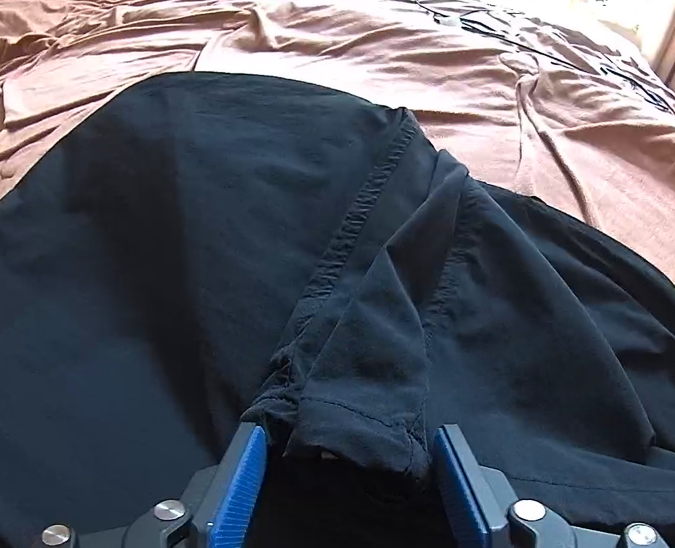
<question>Give me the depth of pixel column 246, row 463. No need to be exact.</question>
<answer>9 centimeters.</answer>
<question>If you measured from the camera, would pixel column 488, row 125 or pixel column 667, row 509 be closer?</question>
<answer>Pixel column 667, row 509.</answer>
<question>Find the depth of pixel column 523, row 472. No need to be exact.</question>
<answer>11 centimeters.</answer>
<question>how far pixel column 246, row 463 from pixel column 524, row 450
No need to be exact.</question>
<answer>9 centimeters.</answer>
<question>Out of pixel column 259, row 36 and pixel column 524, row 450, which one is the farther away?</question>
<answer>Pixel column 259, row 36.</answer>
<question>depth from camera for pixel column 173, row 335
No need to be exact.</question>
<answer>15 centimeters.</answer>
